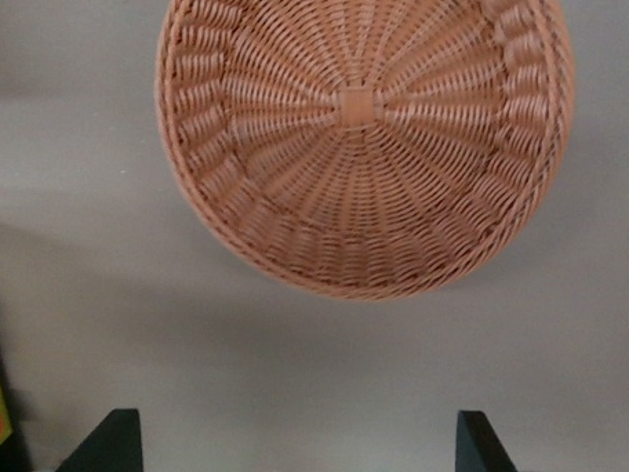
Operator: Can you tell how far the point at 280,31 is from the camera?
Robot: 16.0 in
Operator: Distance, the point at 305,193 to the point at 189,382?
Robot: 9.9 in
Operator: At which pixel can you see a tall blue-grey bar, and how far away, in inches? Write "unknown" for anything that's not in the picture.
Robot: unknown
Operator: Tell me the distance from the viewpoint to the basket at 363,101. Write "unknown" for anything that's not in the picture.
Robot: 16.3 in
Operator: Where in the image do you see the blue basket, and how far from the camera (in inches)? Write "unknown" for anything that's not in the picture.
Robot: unknown
